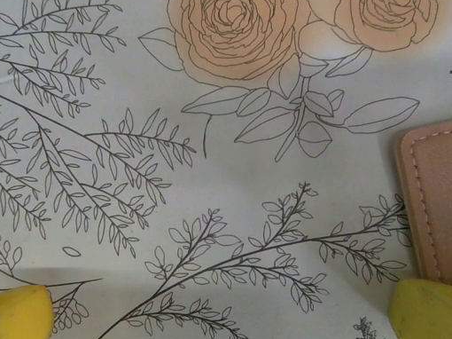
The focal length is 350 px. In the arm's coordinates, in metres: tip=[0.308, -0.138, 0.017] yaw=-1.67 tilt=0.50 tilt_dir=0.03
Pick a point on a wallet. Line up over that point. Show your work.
Wallet: pixel (434, 162)
Going straight down, the gripper lands at: (223, 294)
Error right in the image ≈ 0.057 m
Error up in the image ≈ 0.036 m
Image right, in the arm's axes = (cos(yaw), sin(yaw)) = (cos(-1.67), sin(-1.67)) = (-0.099, -0.995)
Image up, in the arm's axes = (-sin(yaw), cos(yaw)) = (0.995, -0.099)
Move = error right * image right + error up * image up = 0.057 * (-0.099, -0.995) + 0.036 * (0.995, -0.099) = (0.030, -0.060) m
Target = tip + move = (0.308, -0.138) + (0.030, -0.060) = (0.338, -0.198) m
Length of the move = sqrt(0.030^2 + (-0.060)^2) = 0.067 m
Lined up before moving (within 0.02 m)? 0.067 >= 0.02, so no
